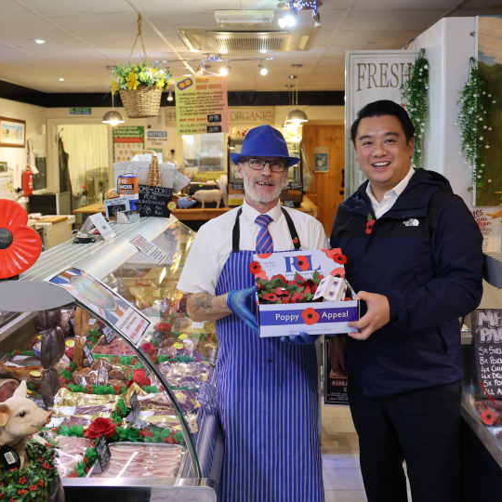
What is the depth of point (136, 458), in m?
1.68
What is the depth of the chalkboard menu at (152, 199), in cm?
332.6
